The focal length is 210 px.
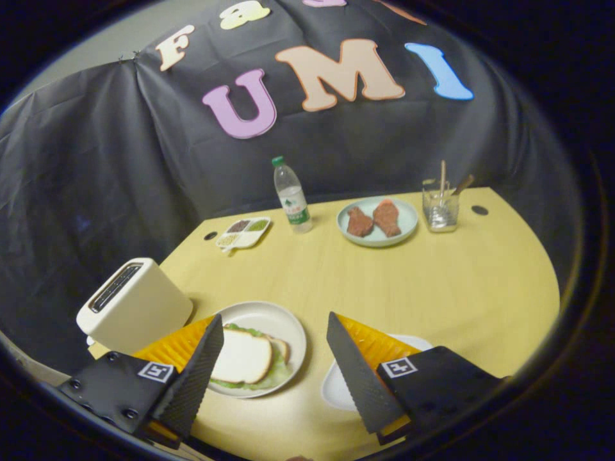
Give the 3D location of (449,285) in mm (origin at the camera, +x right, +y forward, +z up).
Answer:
(267, 311, -109)

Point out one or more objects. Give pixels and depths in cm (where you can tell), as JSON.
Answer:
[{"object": "glass", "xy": [441, 210]}, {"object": "white round plate", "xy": [282, 320], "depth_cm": 32.0}, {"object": "water bottle", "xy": [291, 197]}, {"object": "small divided dish", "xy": [245, 232], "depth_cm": 61.5}, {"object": "white tray", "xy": [339, 387], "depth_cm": 20.2}, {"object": "cream toaster", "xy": [134, 304], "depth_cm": 23.7}]

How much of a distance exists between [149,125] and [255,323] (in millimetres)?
1051

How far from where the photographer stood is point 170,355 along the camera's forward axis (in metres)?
0.070

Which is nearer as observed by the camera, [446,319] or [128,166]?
[446,319]

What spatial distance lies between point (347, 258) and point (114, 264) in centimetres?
90.0

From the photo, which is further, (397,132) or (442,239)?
(397,132)

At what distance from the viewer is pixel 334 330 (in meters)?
0.128

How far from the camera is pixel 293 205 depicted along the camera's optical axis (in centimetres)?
52.7

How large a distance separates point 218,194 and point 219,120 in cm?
38.4

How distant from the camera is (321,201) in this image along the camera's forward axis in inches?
32.07

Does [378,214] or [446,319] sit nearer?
[446,319]

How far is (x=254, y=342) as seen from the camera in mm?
266

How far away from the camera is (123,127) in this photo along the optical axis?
0.555 metres

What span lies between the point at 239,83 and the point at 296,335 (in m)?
0.881

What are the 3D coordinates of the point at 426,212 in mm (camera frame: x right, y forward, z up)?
(293, 456, 51)

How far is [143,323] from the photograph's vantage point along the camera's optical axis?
24.1 centimetres

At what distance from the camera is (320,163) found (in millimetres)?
720
